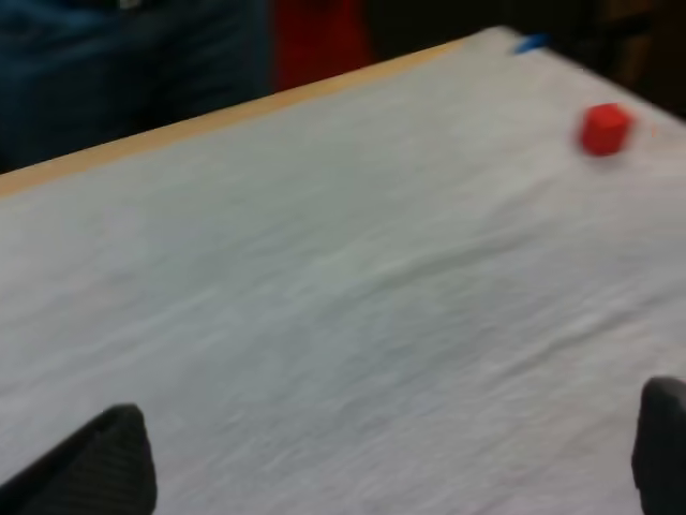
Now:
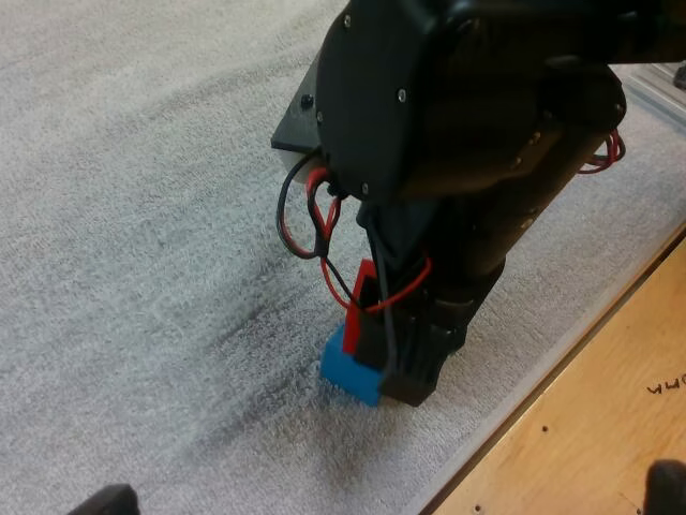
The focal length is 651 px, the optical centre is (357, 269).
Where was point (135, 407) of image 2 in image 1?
out of view
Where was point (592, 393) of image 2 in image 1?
out of view
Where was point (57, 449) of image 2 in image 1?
out of view
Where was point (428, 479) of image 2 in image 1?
out of view
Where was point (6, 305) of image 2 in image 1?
[219, 496]
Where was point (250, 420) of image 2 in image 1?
out of view
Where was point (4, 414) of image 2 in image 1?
out of view
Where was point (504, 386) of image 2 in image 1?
out of view
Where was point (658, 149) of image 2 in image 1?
out of view
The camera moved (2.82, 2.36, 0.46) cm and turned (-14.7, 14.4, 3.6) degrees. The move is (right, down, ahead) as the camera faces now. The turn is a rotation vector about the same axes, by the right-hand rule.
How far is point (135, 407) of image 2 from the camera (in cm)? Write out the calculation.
Same point in image 1: out of view, so can't triangulate
Depth ≈ 37.5 cm
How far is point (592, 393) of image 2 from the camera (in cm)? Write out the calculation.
Same point in image 1: out of view, so can't triangulate
Depth ≈ 42.4 cm
